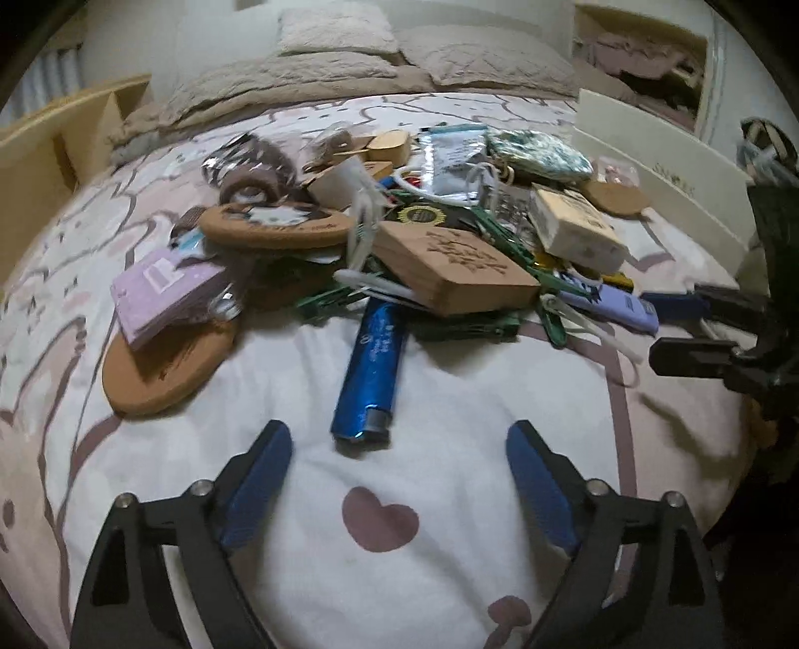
Q1. Would the gripper, opening to 0.034 m, be wide enough for the shiny blue lighter? Answer yes or no.
A1. yes

Q2. From the shiny blue lighter, which vertical direction in the image leads to the panda cork coaster near (289,226)? Say up or down.
A2. up

